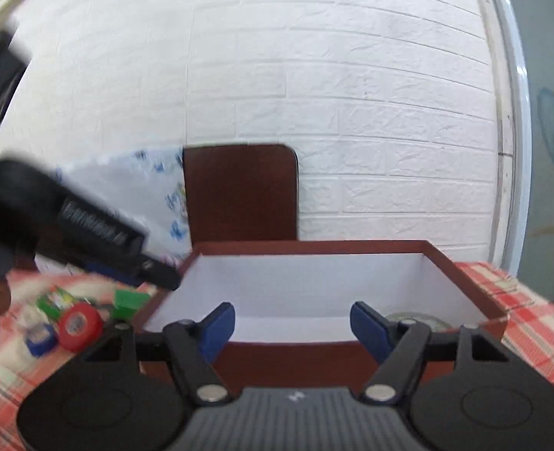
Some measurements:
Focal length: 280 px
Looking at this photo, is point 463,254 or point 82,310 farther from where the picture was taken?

Point 463,254.

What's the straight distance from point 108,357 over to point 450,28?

About 720 mm.

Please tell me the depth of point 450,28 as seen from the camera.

About 418 mm.

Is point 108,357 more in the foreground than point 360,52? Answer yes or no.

Yes.

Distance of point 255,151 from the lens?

About 467 mm.

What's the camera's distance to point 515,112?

About 425 mm.

